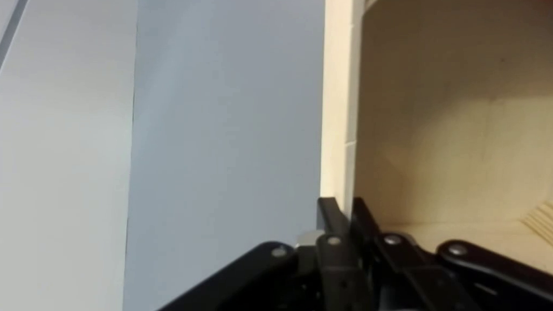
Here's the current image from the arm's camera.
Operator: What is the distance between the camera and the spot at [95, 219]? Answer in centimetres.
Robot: 137.1 centimetres
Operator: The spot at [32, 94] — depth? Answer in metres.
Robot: 1.599 metres
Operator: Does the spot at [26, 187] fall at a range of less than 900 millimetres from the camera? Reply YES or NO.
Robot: NO
